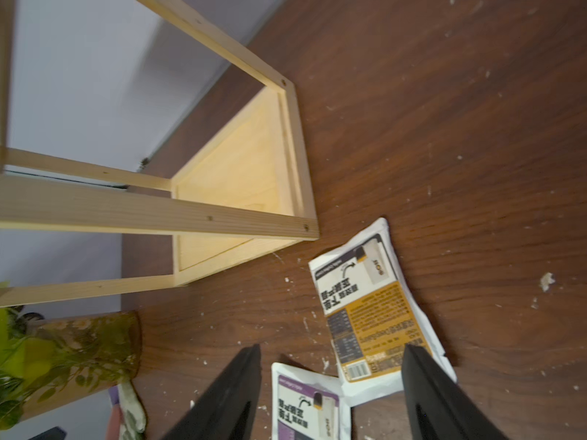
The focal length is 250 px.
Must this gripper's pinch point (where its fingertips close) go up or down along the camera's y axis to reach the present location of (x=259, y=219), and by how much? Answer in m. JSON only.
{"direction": "up", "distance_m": 0.051}

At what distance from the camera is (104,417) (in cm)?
70.3

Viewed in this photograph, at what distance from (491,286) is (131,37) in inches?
20.64

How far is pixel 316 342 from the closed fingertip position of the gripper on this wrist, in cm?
16.9

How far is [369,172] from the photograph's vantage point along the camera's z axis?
0.22 meters

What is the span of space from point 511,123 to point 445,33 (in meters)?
0.09

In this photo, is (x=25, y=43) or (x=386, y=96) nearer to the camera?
(x=386, y=96)

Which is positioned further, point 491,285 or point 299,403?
point 299,403

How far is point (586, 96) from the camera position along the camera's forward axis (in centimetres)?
12.7

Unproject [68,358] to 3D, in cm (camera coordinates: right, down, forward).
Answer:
(-42.9, 24.8, 52.2)

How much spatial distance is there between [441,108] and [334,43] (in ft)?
0.49

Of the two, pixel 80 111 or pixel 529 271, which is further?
pixel 80 111

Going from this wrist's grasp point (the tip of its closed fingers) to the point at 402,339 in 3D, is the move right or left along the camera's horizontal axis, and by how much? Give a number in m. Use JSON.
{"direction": "right", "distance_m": 0.072}

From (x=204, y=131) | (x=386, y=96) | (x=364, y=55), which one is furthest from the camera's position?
(x=204, y=131)

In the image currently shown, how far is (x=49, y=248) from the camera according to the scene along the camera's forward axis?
720 millimetres

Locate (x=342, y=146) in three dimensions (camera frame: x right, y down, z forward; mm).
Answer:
(51, -69, 245)

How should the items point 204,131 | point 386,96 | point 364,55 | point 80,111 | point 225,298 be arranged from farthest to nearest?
point 80,111 > point 204,131 > point 225,298 > point 364,55 > point 386,96

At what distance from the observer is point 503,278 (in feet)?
0.48

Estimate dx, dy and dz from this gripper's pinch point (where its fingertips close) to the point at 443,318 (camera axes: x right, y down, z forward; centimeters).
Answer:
(9.9, 1.6, 7.6)

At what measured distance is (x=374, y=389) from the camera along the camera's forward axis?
7.51 inches

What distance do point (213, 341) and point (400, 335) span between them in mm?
303

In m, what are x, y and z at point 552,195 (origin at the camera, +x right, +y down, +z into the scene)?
(0.157, -0.014, 0.133)

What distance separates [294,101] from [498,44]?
19.7 centimetres

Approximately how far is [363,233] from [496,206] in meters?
0.10

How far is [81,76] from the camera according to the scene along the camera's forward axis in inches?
17.74

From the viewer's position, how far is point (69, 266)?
73.4 cm

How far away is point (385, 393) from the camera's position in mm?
184
